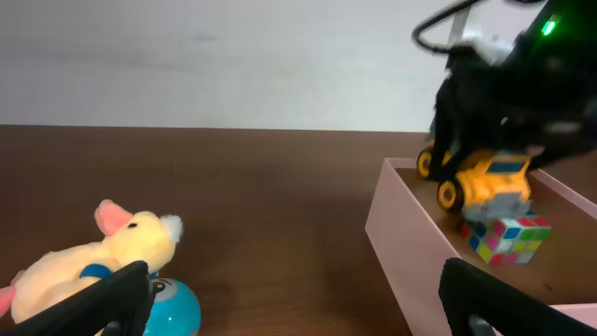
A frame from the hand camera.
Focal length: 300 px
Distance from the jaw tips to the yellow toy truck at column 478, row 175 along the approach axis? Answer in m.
Measured along the approach axis, the fingertips are short of the yellow toy truck at column 478, row 175 by 0.177 m.

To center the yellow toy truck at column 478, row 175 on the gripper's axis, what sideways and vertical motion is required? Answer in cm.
In the gripper frame, pointing the fingers straight at the yellow toy truck at column 478, row 175 calls for a shift of 16.7 cm right and 5.6 cm down.

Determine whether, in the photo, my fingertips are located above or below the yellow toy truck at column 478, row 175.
The fingertips appear below the yellow toy truck at column 478, row 175 in the photo.

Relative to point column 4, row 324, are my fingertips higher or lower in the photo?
In the photo, the fingertips appear higher than point column 4, row 324.

